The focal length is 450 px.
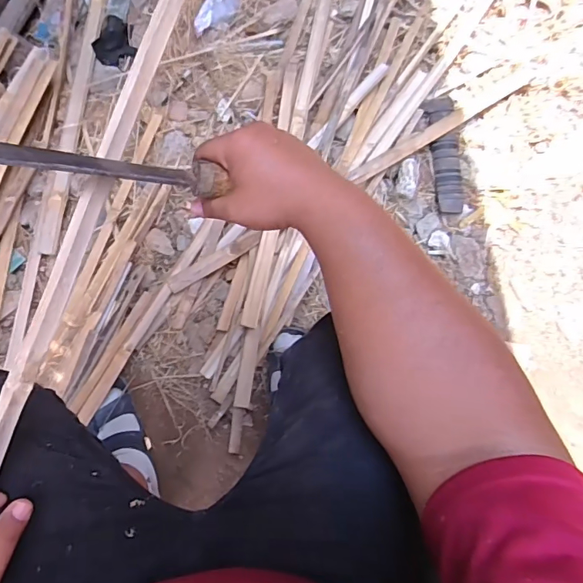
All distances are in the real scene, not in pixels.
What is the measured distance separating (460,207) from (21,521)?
2.753 feet

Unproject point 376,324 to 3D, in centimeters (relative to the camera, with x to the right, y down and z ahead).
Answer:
(5.8, 2.5, 33.6)

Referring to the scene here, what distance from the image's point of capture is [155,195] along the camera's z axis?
0.845m

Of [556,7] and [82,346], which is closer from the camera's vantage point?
[82,346]

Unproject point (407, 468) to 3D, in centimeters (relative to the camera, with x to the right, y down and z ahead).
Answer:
(8.0, 12.7, 33.3)

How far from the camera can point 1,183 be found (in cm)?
79.0

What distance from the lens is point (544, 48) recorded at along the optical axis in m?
1.013

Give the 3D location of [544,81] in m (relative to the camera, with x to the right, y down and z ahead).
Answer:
(0.476, -0.403, 0.984)

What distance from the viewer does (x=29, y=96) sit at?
832 millimetres

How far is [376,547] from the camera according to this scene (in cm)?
36.5

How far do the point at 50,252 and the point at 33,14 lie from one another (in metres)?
0.577

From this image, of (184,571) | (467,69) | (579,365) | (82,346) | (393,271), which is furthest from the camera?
(467,69)

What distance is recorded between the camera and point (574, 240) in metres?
0.924

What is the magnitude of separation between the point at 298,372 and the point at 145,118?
726 mm

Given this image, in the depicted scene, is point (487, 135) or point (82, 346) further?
point (487, 135)

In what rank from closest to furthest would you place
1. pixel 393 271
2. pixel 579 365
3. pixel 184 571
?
pixel 393 271 < pixel 184 571 < pixel 579 365

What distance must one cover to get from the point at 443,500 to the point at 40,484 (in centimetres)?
33.5

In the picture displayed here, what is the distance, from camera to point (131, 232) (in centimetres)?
82.5

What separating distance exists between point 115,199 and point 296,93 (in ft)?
1.330

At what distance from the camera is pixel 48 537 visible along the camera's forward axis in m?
0.367

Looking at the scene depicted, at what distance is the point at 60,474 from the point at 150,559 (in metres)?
0.116

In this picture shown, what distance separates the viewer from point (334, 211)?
1.150 ft
